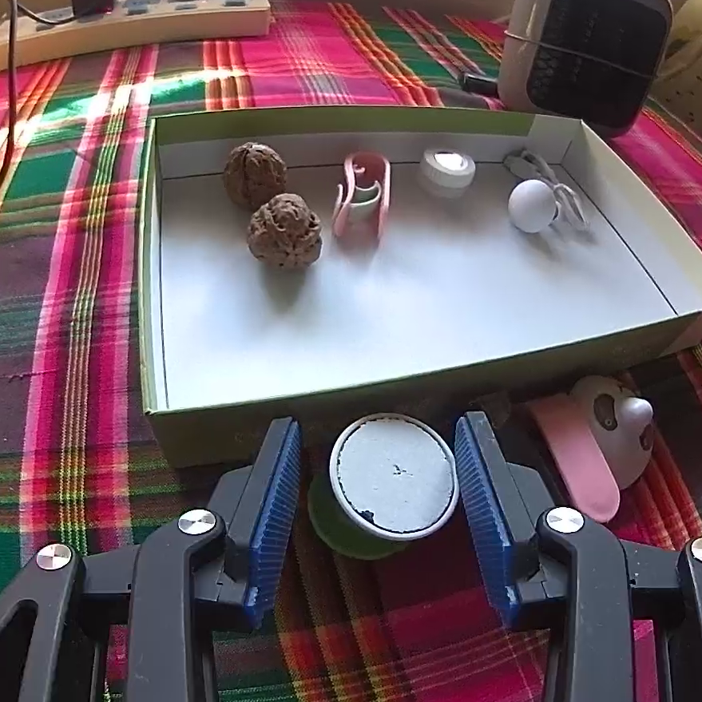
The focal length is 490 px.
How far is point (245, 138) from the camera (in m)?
0.214
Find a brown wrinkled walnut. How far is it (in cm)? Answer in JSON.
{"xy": [286, 236], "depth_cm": 17.3}
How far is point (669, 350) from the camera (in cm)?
19.7
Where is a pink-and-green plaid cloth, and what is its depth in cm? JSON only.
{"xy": [406, 672], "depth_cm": 10.8}
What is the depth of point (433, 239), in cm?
22.0
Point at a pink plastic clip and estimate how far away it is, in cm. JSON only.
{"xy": [366, 192], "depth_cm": 21.4}
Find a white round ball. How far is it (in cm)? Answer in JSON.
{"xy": [534, 207], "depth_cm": 22.5}
